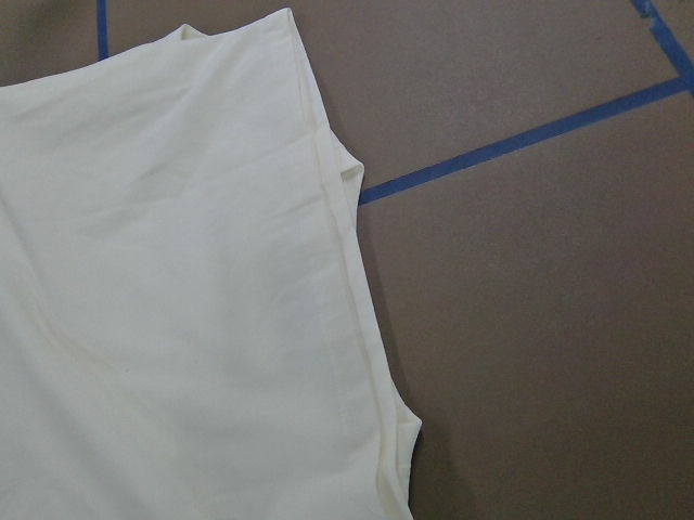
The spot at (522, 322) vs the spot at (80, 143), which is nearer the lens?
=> The spot at (522, 322).
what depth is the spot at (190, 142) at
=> About 38.5 cm.
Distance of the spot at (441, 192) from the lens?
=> About 31.4 cm.
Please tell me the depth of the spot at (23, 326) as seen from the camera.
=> About 36.0 cm.
